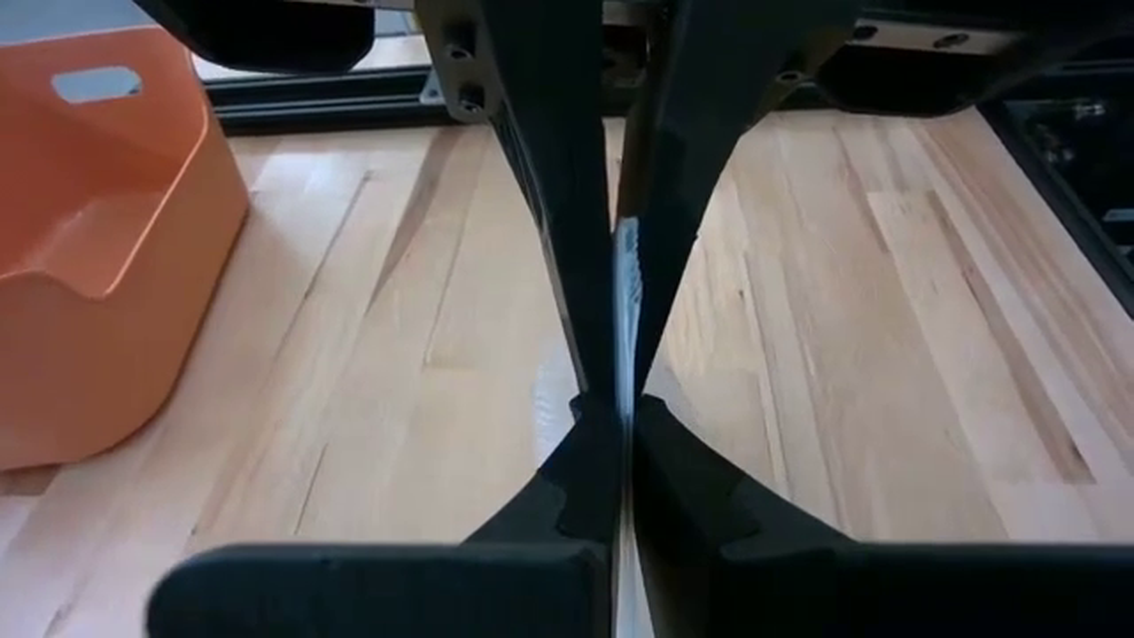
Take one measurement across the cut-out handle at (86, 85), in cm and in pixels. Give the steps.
Real size ~ 5.7 cm
Endpoints: (55, 90), (140, 78)
Apparent size = sqrt((140 - 55)**2 + (90 - 78)**2) = 86 px
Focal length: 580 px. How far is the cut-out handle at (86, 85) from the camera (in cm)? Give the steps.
Depth = focal length * real size / apparent size = 580 * 5.7 / 86 = 38.4 cm
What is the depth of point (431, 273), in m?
0.375
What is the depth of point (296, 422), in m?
0.310
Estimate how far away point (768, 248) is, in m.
0.363
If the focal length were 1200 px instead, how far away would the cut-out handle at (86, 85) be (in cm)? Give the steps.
Depth = focal length * real size / apparent size = 1200 * 5.7 / 86 = 79.5 cm
